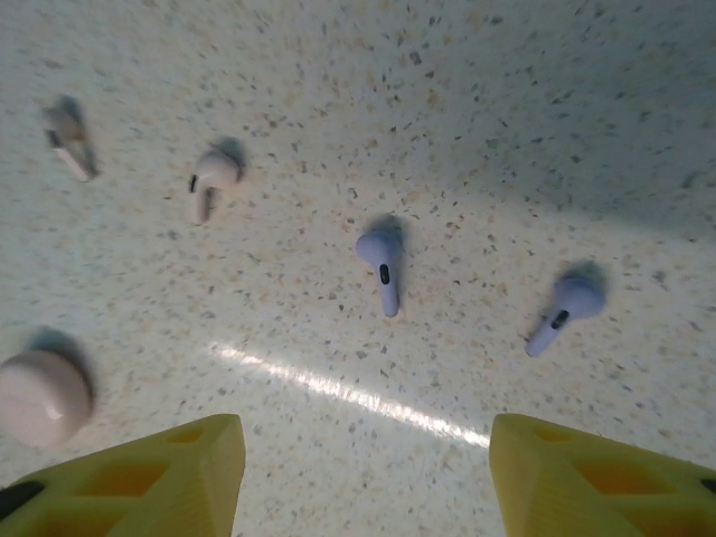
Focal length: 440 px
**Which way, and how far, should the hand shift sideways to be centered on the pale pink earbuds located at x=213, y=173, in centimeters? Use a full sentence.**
The left/right displacement of the pale pink earbuds located at x=213, y=173 relative to the tool tip is 5.9 cm to the left.

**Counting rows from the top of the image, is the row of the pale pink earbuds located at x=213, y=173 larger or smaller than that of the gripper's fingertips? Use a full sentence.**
The row number is smaller for the pale pink earbuds located at x=213, y=173.

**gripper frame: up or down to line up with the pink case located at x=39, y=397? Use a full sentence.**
To aim directly at the pink case located at x=39, y=397, the end effector must shift, in its own frame, down.

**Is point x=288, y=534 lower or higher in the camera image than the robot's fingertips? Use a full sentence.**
In the camera image, point x=288, y=534 appears lower than the robot's fingertips.

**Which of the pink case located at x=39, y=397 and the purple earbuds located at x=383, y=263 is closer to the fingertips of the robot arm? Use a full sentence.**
Comparing distances from the fingertips to the pink case and to the purple earbuds located at x=383, y=263, the shorter one belongs to the purple earbuds.

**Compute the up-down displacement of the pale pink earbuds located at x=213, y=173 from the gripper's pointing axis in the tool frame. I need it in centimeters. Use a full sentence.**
In end-effector coordinates, the vertical delta from the gripper's pointing axis to the pale pink earbuds located at x=213, y=173 is 3.2 cm up.

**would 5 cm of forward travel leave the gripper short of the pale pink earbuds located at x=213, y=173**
Yes

